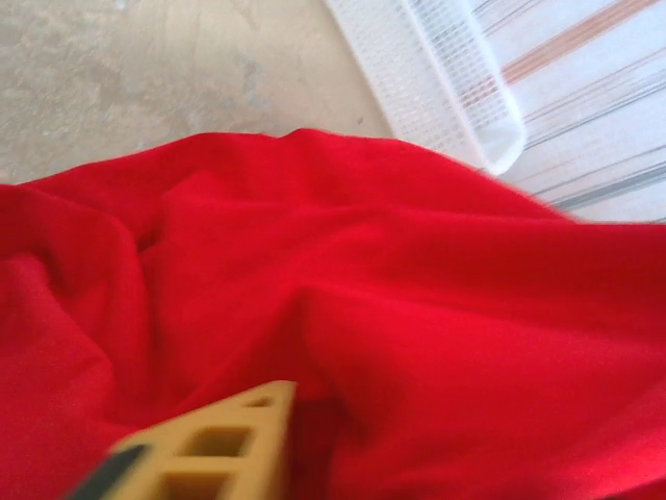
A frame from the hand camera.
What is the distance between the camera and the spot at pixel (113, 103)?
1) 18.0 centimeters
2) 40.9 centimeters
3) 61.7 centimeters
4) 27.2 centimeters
4
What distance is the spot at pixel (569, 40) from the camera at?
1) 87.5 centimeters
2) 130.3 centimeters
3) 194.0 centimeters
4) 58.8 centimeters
4
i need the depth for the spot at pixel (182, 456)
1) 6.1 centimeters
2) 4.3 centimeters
1
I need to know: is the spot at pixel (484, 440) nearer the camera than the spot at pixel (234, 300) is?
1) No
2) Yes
2
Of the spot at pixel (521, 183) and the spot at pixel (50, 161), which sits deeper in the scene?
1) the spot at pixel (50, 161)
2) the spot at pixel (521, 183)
2
